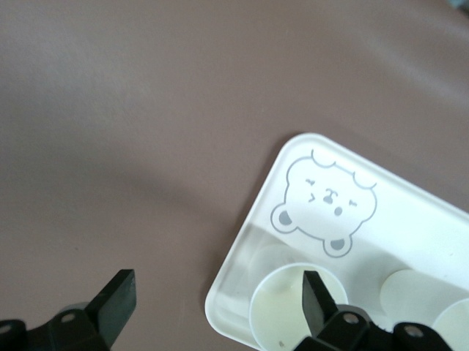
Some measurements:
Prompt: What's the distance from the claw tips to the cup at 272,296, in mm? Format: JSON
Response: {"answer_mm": 141}

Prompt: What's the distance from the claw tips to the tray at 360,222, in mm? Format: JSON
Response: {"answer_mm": 191}

